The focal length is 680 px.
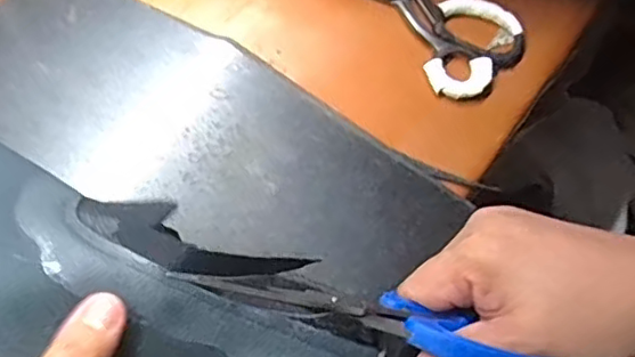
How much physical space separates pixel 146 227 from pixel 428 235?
0.177 metres

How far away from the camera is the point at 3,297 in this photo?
0.247 meters

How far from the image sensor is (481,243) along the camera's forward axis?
304 millimetres

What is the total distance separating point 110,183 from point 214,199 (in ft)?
0.197

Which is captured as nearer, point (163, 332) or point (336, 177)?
point (163, 332)

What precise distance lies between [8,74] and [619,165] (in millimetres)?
607

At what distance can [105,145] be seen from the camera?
380 mm

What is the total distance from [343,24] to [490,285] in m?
0.216

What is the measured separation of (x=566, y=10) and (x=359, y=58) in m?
0.131

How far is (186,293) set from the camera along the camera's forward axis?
0.264 metres

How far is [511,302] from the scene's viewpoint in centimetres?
29.6

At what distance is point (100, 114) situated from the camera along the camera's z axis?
0.387m

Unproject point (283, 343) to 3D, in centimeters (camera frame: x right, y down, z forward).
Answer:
(-1.4, 6.8, 27.1)

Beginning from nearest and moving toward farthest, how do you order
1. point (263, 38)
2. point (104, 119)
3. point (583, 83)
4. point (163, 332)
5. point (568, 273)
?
point (163, 332), point (568, 273), point (104, 119), point (263, 38), point (583, 83)

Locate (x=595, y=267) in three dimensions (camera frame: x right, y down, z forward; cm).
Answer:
(11.5, 3.8, 29.9)

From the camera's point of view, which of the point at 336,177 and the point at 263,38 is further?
the point at 263,38

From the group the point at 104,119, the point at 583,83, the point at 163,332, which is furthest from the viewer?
the point at 583,83

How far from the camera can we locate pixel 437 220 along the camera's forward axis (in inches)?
15.53

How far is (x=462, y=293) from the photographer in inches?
12.10

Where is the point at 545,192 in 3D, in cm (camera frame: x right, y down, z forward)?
(22.3, 1.6, 70.7)

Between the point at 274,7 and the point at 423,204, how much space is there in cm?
16.0

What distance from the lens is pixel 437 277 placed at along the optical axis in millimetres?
313
